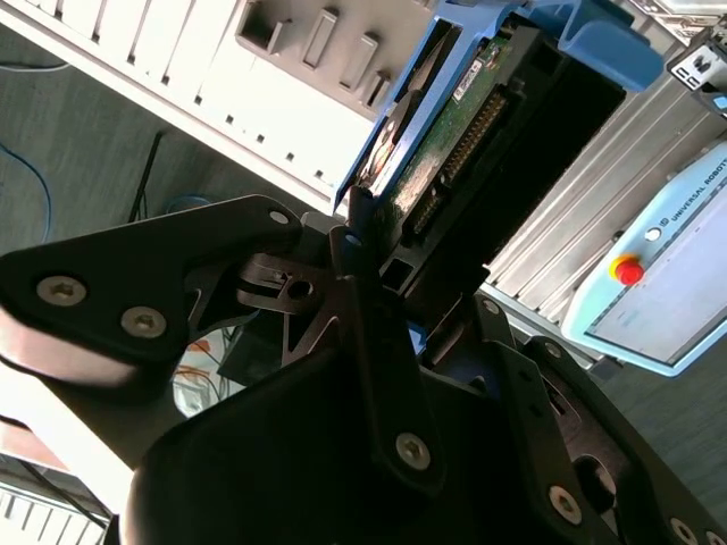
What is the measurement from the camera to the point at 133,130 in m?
1.362

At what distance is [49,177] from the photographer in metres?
1.457

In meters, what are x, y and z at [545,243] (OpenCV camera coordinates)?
(0.236, -0.035, 0.580)

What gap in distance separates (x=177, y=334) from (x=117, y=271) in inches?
0.67

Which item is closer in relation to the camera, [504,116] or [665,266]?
[504,116]

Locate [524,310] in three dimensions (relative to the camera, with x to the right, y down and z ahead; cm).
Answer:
(22.8, 5.7, 63.5)

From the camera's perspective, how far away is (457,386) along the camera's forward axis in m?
0.096

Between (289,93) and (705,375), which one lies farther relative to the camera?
(705,375)

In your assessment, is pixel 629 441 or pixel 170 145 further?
pixel 170 145

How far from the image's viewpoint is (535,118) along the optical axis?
10.3cm

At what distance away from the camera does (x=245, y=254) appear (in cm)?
10.4

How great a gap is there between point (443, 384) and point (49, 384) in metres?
0.071

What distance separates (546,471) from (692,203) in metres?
0.549

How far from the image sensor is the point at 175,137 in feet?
4.489

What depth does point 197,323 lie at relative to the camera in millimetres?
100

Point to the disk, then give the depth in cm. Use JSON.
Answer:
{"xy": [437, 153], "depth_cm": 12.4}

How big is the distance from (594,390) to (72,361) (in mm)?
114

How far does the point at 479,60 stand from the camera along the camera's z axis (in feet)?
0.396
